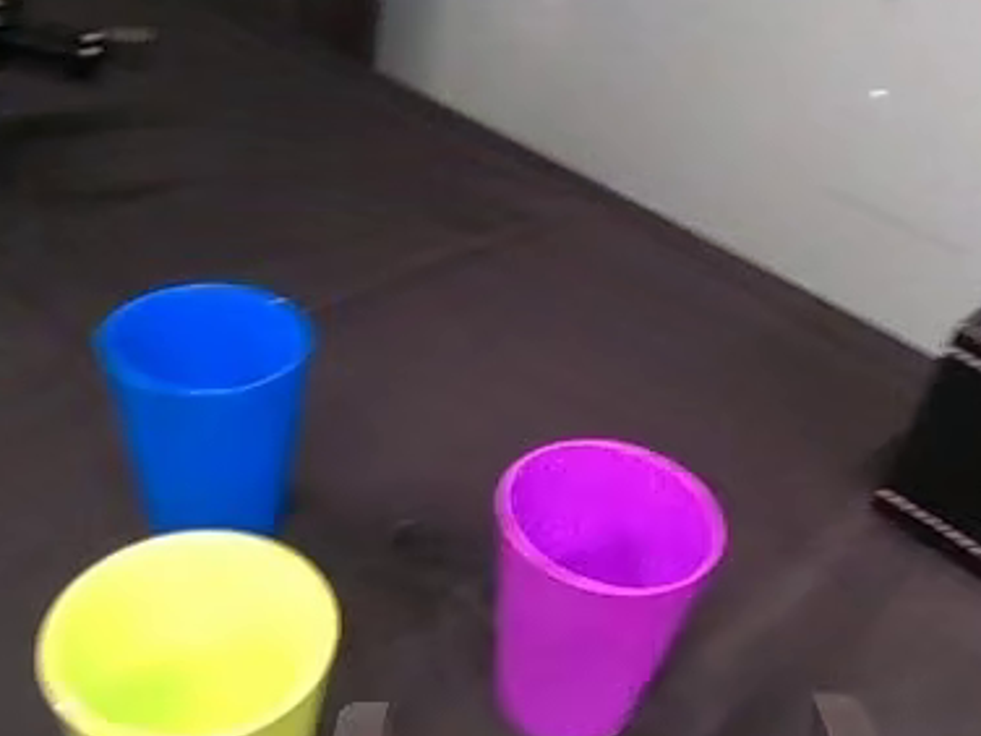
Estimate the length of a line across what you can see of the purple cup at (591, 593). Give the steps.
Actual span ≈ 5.6 cm
Opposite edges: (499, 593), (697, 593)
Span in the image = 697 - 499 = 198 px
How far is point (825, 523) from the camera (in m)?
0.431
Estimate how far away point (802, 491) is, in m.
0.446
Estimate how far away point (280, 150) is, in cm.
64.2
